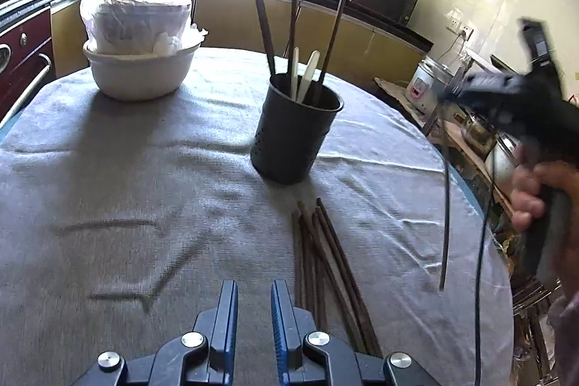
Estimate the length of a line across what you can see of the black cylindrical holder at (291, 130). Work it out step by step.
True size ≈ 6.8 cm
Opposite edges: (259, 121), (323, 140)
Apparent size = √((323 - 259)² + (140 - 121)²) = 67 px
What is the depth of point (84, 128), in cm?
29.0
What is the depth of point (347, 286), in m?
0.24
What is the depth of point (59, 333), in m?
0.15
